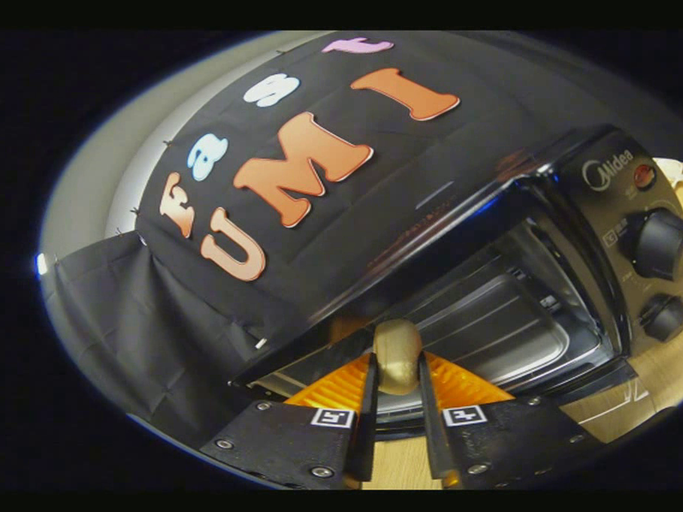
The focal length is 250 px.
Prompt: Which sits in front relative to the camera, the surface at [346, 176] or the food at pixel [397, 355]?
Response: food at pixel [397, 355]

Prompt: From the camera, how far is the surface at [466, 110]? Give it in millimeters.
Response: 497

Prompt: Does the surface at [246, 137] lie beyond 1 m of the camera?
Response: Nope

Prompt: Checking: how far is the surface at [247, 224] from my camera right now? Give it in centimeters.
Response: 89

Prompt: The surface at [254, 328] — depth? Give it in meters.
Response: 1.28

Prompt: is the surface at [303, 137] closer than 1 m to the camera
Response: Yep

